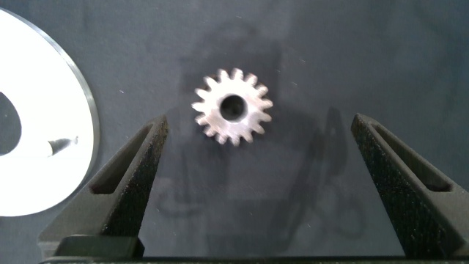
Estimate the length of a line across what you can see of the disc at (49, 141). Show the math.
True size ≈ 11.3 cm
Endpoints: (49, 37), (49, 207)
Size in the image = 207 - 37 = 170 px
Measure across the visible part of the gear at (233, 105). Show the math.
True size ≈ 3.9 cm
Endpoints: (194, 102), (264, 109)
Size in the image = √((264 - 194)² + (109 - 102)²) = 70 px
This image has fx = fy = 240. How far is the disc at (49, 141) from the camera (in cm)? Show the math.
Distance from the camera = focal length · true size / size in the image = 240 · 11.3 / 170 = 16.0 cm
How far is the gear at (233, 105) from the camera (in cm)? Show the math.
Distance from the camera = focal length · true size / size in the image = 240 · 3.9 / 70 = 13.4 cm
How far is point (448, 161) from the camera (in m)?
0.165
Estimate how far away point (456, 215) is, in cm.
6.8
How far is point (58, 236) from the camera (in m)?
0.063
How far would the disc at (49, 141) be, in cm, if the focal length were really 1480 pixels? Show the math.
Distance from the camera = focal length · true size / size in the image = 1480 · 11.3 / 170 = 98.4 cm
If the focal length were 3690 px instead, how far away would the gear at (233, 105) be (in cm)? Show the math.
Distance from the camera = focal length · true size / size in the image = 3690 · 3.9 / 70 = 205.6 cm
